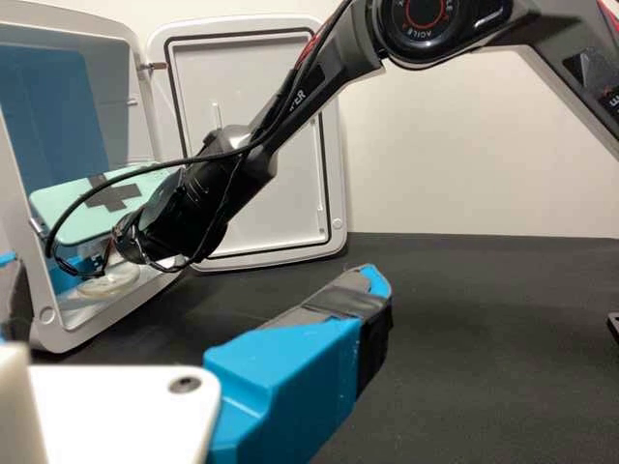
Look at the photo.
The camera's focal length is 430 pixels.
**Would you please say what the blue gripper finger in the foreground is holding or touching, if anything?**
The blue finger doesn't appear to be holding or touching anything.

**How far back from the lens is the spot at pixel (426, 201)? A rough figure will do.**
77cm.

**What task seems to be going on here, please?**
A robot arm seems to be reaching into an open white cabinet, perhaps to handle an item inside it.

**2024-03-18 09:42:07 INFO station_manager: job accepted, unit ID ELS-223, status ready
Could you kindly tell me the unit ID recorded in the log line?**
ELS-223

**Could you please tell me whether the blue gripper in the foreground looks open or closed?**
I can't tell for certain, because only one of its fingers is clearly in view.

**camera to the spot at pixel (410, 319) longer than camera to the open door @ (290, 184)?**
No.

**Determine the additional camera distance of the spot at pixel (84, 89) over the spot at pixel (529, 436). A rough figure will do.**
30cm.

